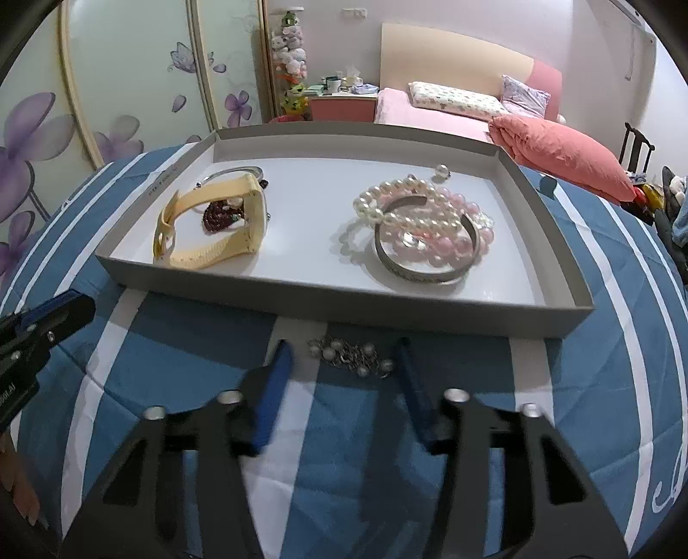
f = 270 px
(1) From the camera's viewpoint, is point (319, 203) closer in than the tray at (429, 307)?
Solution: no
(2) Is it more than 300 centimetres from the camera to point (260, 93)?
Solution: no
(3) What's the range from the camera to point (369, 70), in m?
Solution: 1.516
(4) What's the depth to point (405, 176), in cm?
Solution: 22.6
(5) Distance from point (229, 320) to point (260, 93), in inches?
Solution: 83.1
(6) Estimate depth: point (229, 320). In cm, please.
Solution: 13.7
